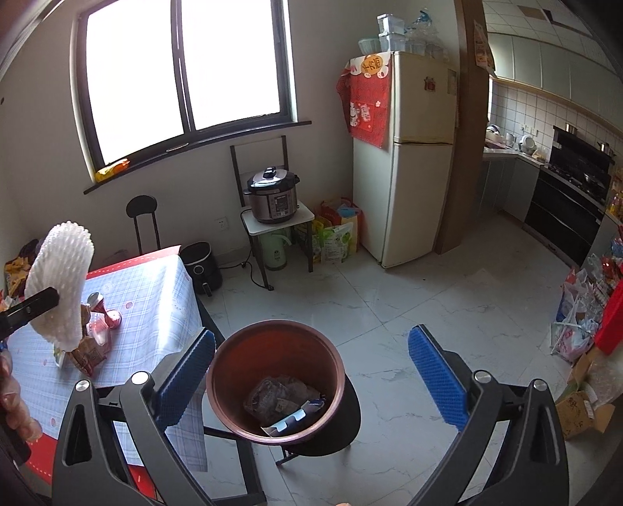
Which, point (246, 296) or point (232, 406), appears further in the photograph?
point (246, 296)

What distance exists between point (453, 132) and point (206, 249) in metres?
1.73

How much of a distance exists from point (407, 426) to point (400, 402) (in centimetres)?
12.7

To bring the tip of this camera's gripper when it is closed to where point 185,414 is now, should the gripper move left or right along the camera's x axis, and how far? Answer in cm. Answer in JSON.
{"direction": "left", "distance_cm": 22.0}

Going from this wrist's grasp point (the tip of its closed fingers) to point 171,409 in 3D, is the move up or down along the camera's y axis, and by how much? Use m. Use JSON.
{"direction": "down", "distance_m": 0.020}

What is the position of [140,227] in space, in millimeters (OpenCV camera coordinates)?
(-1134, -213, 1303)

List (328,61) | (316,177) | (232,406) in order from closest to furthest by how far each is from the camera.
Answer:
(232,406) → (328,61) → (316,177)

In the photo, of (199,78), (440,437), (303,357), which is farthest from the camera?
(199,78)

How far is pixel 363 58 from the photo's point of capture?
38.54 inches

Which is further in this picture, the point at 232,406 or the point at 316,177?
the point at 316,177

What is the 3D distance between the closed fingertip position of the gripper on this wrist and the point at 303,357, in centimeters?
42.4

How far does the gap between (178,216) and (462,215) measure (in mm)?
2021

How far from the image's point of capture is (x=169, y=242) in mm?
1472

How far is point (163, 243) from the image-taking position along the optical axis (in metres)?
1.45

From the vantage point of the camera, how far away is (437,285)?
1.44 m

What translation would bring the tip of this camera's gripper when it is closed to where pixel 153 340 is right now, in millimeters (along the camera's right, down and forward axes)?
(-308, 123, 249)

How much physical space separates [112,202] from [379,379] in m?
1.86

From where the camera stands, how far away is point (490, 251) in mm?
1668

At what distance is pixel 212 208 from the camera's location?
1.49 meters

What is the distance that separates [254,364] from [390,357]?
0.84m

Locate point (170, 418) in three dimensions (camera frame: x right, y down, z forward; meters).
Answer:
(-0.052, 0.060, 0.063)

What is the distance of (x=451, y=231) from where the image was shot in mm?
1576

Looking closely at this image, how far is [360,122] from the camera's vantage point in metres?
1.26

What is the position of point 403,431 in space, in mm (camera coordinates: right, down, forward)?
(403, 748, 782)

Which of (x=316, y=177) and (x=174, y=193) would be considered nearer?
(x=174, y=193)

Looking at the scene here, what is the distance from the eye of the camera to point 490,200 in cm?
192.2

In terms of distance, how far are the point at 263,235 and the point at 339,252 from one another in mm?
529
